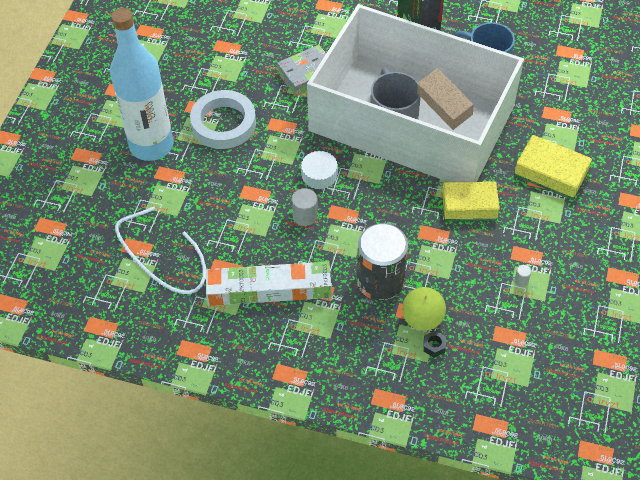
Which one is farther, camera-wise: the box at (268, 283) or the surface at (239, 440)? Answer in a sentence.

Of the box at (268, 283) and the surface at (239, 440), the one farther from the camera is the surface at (239, 440).

Is the bottle at (139, 92) out past 3m from the camera?

no

Work out how much farther the surface at (471, 34) lies from the camera than the surface at (518, 475) does. In m, please. Answer in a sentence.

Along the optical axis, the surface at (471, 34) lies beyond the surface at (518, 475) by 0.34m.

How much distance separates the camera from the cylinder at (304, 207)? In m, please. Answer in a sentence.

The distance between the lens and the cylinder at (304, 207) is 1.70m.

What's the range from the camera to the sponge at (552, 167)? In m, please. Answer in a sentence.

The distance between the lens and the sponge at (552, 167) is 1.75m.

Tell me how far into the scene the surface at (247, 107) sits, measured from the camera. In m, please. Answer in a sentence.

The distance between the camera and the surface at (247, 107) comes out to 1.84m.

What is the true 3D distance from the box at (268, 283) to the surface at (518, 475)? In m, please. Answer in a sentence.

The box at (268, 283) and the surface at (518, 475) are 0.46m apart.

For this image, is the surface at (446, 197) less than 1.1m away from the camera?

no

